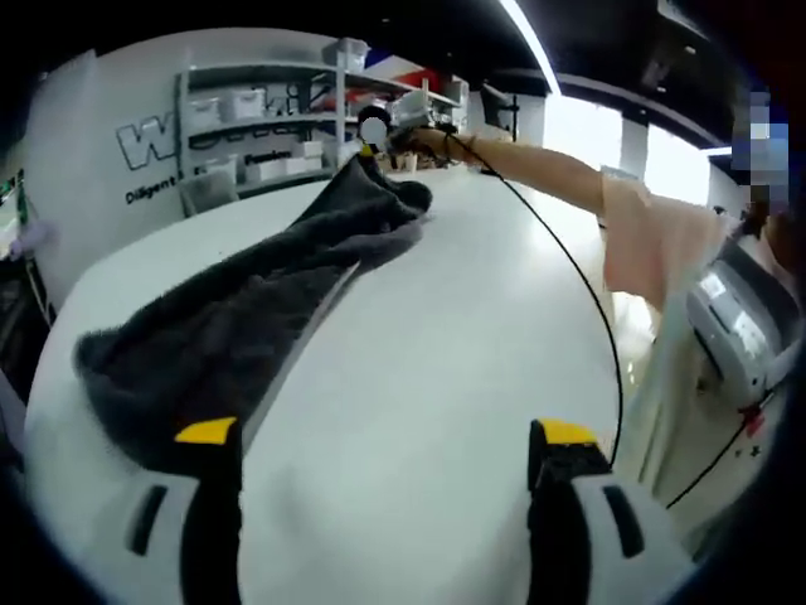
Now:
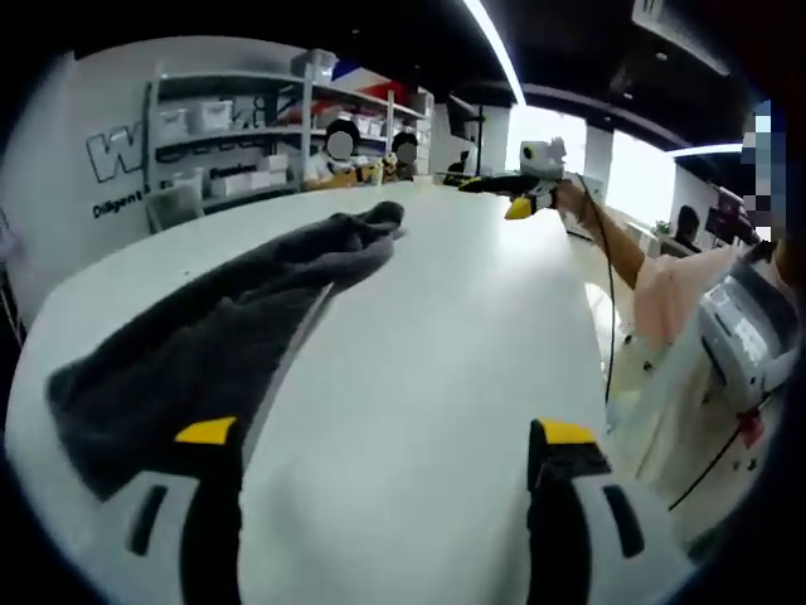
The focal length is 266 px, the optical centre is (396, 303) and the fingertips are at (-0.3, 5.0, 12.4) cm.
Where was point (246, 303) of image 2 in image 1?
[275, 279]
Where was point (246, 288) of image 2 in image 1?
[275, 266]
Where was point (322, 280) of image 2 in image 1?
[348, 259]
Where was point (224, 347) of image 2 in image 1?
[253, 316]
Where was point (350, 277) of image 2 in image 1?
[376, 258]
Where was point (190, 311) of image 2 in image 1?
[221, 289]
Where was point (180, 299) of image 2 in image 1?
[213, 275]
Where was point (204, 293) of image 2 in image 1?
[236, 269]
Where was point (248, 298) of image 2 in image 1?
[277, 274]
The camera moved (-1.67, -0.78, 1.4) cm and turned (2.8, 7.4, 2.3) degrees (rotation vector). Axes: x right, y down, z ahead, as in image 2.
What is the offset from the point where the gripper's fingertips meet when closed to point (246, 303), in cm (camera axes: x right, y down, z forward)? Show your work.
Match in image 1: (275, 279)
Lens distortion: too large to triangulate
Depth ≈ 27.4 cm
Right of the camera ≈ -17.5 cm
Down from the camera ≈ 0.0 cm
From the fingertips = (right, down, depth) - fingertips = (-17.5, 0.0, 27.4) - (-0.3, 5.0, 12.4) = (-17.2, -5.0, 15.0) cm
Would the fingertips close on that exact spot? no
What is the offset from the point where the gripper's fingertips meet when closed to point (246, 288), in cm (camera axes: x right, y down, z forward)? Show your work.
Match in image 1: (275, 266)
Lens distortion: too large to triangulate
Depth ≈ 29.8 cm
Right of the camera ≈ -19.0 cm
Down from the camera ≈ -1.9 cm
From the fingertips = (right, down, depth) - fingertips = (-19.0, -1.9, 29.8) - (-0.3, 5.0, 12.4) = (-18.7, -6.9, 17.4) cm
Would the fingertips close on that exact spot? no
